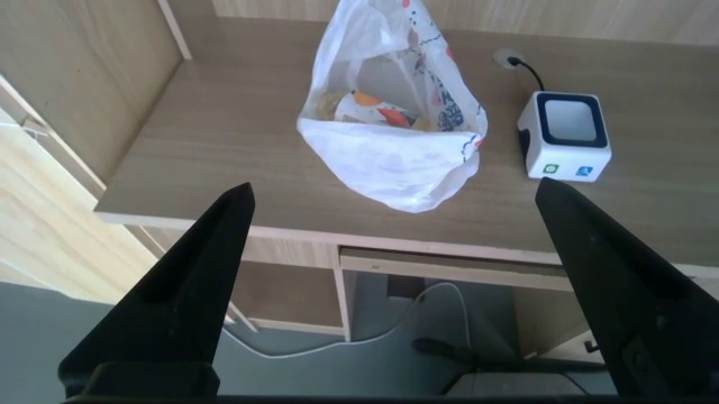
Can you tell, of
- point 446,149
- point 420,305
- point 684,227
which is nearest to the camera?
point 446,149

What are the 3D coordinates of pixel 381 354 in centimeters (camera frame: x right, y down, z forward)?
(7.4, 39.2, 103.3)

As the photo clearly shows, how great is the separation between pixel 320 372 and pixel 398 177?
2.504 feet

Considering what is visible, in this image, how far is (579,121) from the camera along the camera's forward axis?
485 mm

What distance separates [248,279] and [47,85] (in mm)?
691

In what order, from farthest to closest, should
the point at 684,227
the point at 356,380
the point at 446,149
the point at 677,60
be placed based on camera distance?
1. the point at 356,380
2. the point at 677,60
3. the point at 684,227
4. the point at 446,149

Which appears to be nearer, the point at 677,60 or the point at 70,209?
the point at 70,209

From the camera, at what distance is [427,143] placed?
0.401 metres

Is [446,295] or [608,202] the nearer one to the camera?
[608,202]

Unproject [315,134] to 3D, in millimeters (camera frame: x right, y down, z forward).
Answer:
(-47, -92, 452)

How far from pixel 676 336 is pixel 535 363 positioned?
1056mm

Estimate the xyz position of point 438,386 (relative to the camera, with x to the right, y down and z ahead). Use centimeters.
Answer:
(22.2, 46.2, 99.0)

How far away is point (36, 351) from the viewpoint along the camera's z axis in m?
1.078

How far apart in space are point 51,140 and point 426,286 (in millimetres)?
958

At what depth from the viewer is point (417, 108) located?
537 millimetres

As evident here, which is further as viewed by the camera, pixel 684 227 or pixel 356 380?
pixel 356 380

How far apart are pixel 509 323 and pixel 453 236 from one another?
0.752 metres

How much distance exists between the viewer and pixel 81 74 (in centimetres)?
46.7

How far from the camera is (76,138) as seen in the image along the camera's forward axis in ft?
1.562

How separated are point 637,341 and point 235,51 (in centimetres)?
71.5

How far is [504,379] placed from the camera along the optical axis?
0.990 metres

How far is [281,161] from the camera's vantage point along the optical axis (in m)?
0.523

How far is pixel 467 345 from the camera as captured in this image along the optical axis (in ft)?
3.415
